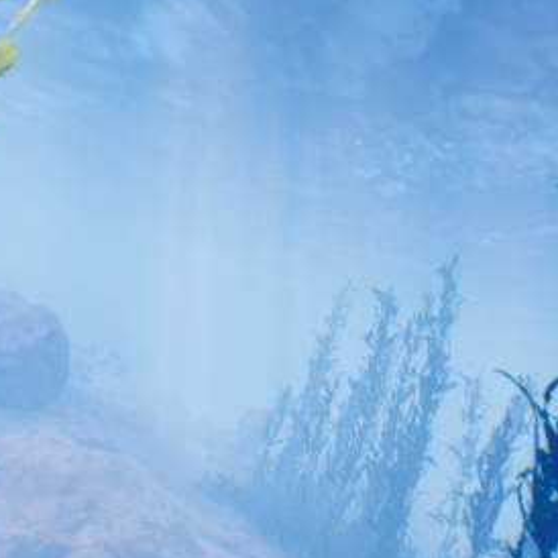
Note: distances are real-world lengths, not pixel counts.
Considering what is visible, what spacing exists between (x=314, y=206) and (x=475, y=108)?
16105 mm

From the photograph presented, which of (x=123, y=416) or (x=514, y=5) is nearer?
(x=514, y=5)

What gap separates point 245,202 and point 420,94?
20.3 m

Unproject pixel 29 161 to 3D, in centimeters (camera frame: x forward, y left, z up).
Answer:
(4863, 1751, 882)

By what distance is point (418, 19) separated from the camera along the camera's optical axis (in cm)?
1493

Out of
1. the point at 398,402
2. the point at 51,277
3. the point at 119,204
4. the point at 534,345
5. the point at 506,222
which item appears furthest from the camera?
the point at 51,277

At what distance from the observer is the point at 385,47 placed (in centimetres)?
1671

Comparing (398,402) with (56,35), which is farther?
(56,35)

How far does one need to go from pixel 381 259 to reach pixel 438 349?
23588 millimetres

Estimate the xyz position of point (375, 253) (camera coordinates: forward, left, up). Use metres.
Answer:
(38.32, -5.87, 1.72)

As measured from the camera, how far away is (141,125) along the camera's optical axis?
31.1 meters

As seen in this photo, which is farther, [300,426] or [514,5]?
[300,426]

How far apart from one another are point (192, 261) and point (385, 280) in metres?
28.1

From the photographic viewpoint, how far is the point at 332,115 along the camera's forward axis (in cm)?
2211

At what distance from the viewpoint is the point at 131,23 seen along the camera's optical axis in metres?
21.1

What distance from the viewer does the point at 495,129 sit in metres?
18.7

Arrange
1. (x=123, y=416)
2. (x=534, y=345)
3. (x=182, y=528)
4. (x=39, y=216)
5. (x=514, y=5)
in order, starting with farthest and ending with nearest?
(x=39, y=216)
(x=534, y=345)
(x=123, y=416)
(x=182, y=528)
(x=514, y=5)

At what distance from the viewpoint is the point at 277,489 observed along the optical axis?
74.3ft

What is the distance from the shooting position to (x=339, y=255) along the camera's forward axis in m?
42.2

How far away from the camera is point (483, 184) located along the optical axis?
22983 millimetres

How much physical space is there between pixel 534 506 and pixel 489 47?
41.0ft

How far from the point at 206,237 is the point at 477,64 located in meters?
38.0

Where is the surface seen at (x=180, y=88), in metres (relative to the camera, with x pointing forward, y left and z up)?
(24.96, 3.71, 7.48)
